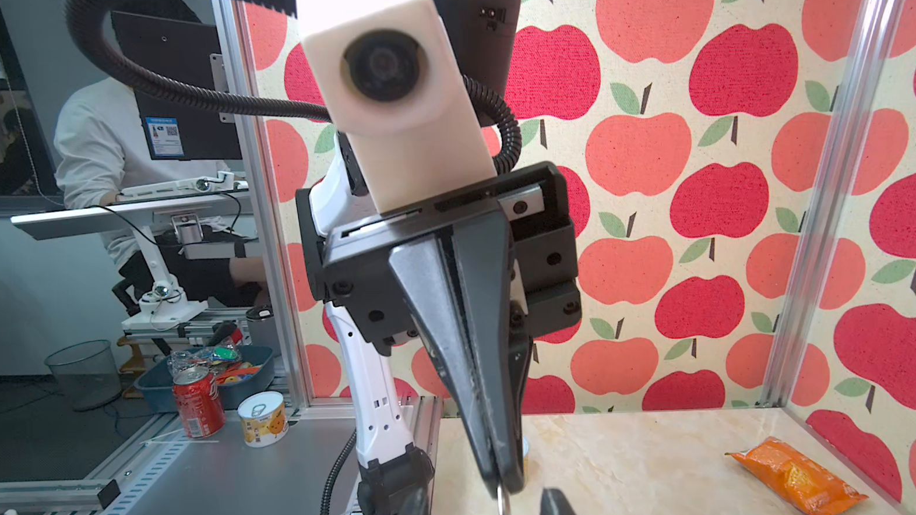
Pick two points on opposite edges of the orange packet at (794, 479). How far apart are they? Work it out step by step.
True size ~ 7.5 cm
Opposite edges: (783, 498), (809, 458)
Size in pixels = sqrt((809 - 783)**2 + (498 - 458)**2) = 48 px
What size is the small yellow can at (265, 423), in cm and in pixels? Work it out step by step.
True size ~ 9.2 cm
Opposite edges: (258, 394), (270, 444)
Size in pixels = sqrt((270 - 258)**2 + (444 - 394)**2) = 51 px
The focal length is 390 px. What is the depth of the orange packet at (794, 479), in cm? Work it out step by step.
Depth = focal length * true size / size in pixels = 390 * 7.5 / 48 = 60.9 cm
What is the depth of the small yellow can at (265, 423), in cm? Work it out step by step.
Depth = focal length * true size / size in pixels = 390 * 9.2 / 51 = 70.4 cm
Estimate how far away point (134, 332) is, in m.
1.121
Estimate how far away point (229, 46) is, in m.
0.625
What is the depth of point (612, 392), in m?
0.860
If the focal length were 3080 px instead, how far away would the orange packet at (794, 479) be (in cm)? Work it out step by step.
Depth = focal length * true size / size in pixels = 3080 * 7.5 / 48 = 481.2 cm
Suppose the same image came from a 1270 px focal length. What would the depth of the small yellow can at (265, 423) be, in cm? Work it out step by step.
Depth = focal length * true size / size in pixels = 1270 * 9.2 / 51 = 229.1 cm
